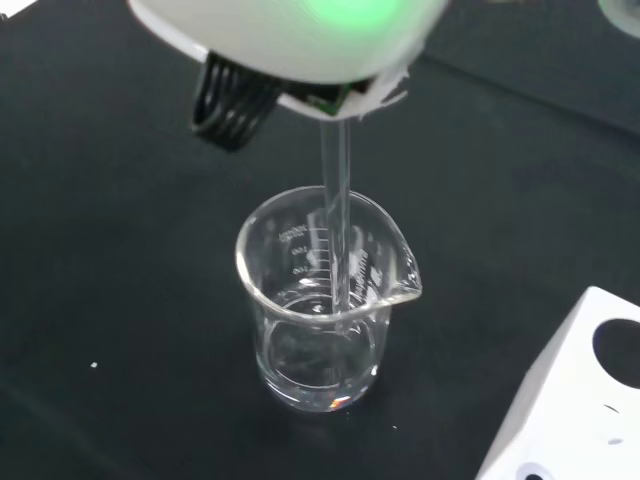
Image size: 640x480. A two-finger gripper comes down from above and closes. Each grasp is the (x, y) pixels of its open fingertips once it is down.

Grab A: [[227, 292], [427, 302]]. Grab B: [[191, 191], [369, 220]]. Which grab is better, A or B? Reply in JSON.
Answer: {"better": "A", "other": "slips"}

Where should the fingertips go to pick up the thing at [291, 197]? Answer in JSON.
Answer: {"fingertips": [[223, 286], [430, 291]]}

